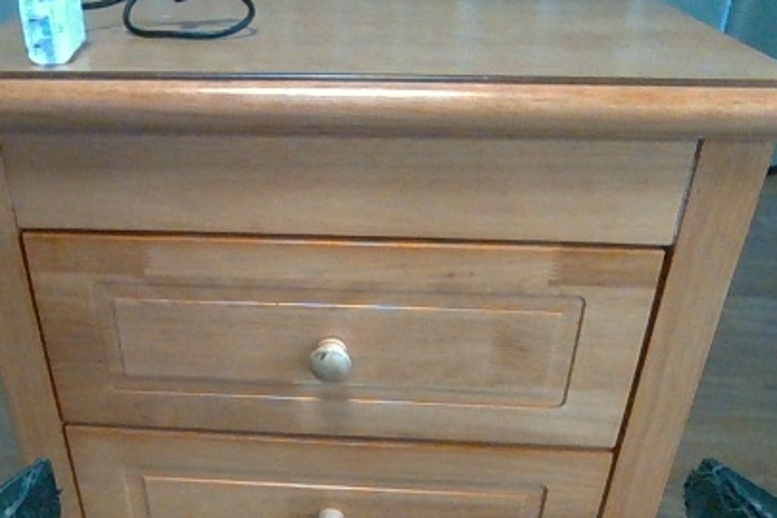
In real life, the drawer near (472, 344) is about 37.0 centimeters long.
